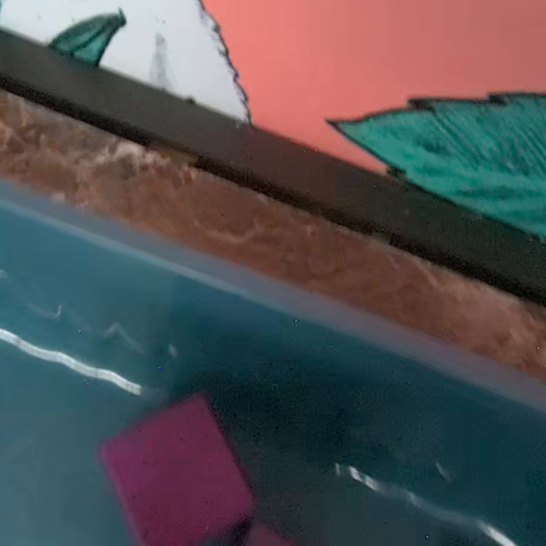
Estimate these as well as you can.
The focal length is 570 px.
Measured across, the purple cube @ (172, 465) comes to 2.8 centimetres.
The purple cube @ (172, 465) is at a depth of 13.8 centimetres.
